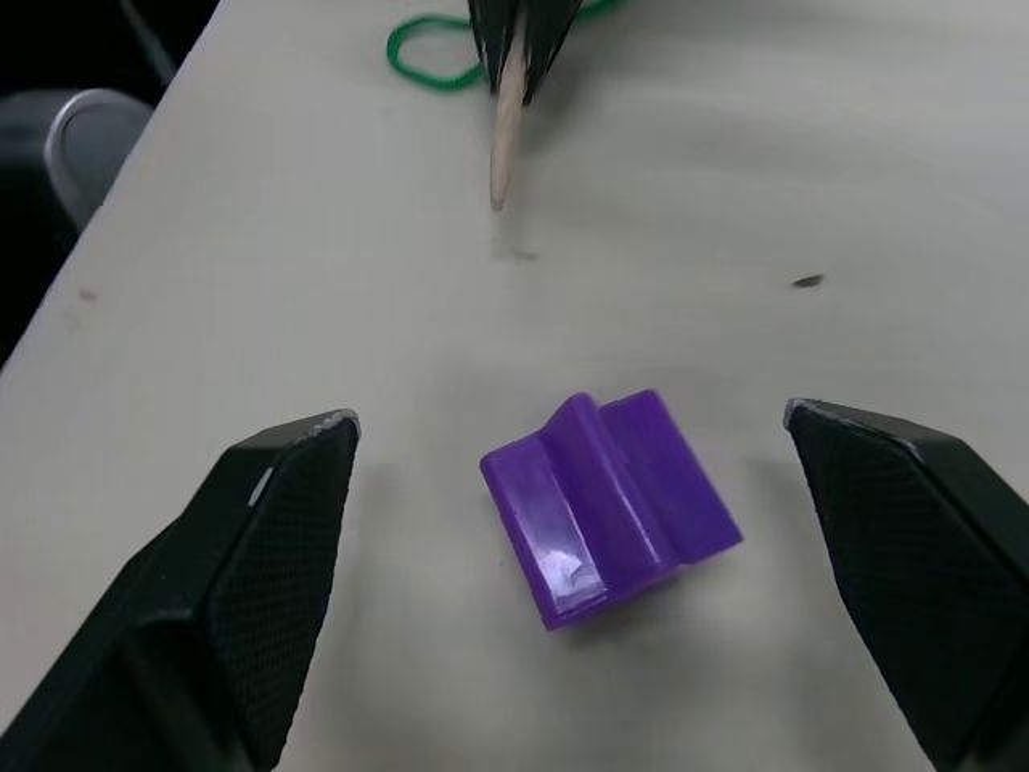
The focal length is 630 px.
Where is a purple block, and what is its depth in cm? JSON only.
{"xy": [605, 497], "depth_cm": 9.3}
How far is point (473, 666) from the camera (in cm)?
10.1
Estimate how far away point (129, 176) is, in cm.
16.1
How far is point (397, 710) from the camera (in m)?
0.096
